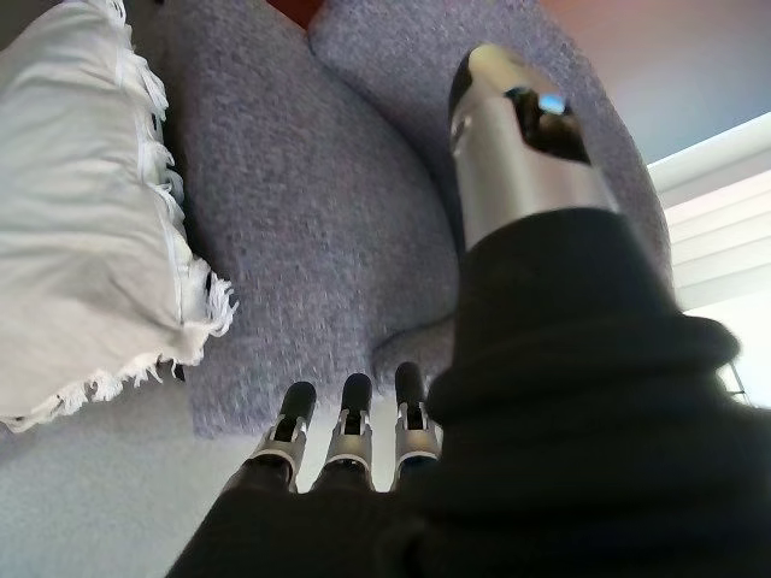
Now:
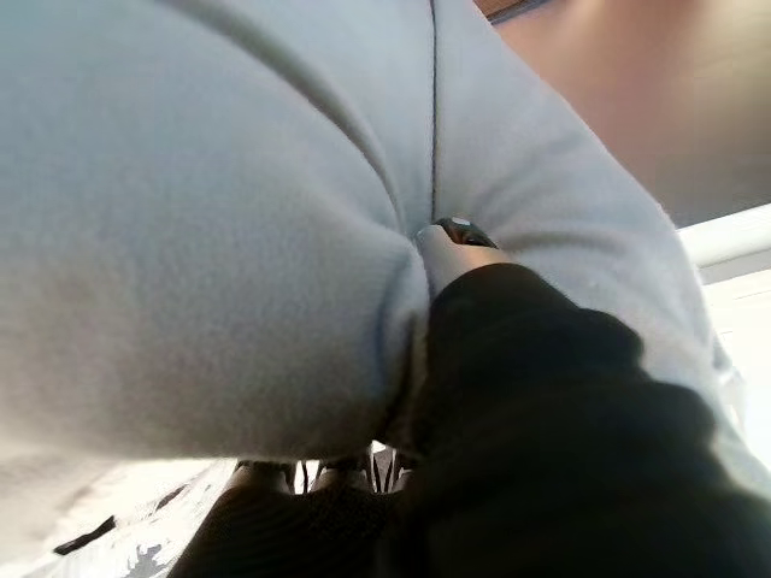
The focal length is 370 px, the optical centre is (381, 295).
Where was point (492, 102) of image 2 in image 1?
out of view
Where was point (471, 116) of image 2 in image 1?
out of view
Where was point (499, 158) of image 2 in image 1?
out of view
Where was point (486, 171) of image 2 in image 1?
out of view
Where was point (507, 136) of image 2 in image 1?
out of view
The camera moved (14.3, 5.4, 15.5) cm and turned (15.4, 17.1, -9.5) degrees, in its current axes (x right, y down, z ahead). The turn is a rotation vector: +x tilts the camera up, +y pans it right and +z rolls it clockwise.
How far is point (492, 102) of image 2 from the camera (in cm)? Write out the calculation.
Same point in image 1: out of view, so can't triangulate
Estimated depth ≈ 11.1 cm
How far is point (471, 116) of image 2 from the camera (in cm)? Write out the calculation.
Same point in image 1: out of view, so can't triangulate
Estimated depth ≈ 11.0 cm
